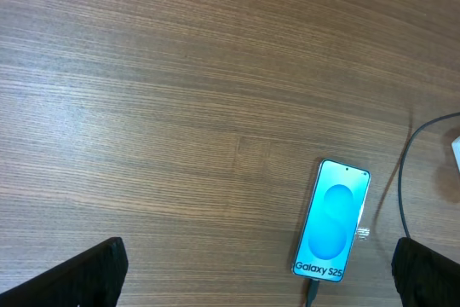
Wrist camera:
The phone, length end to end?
5.7 inches.
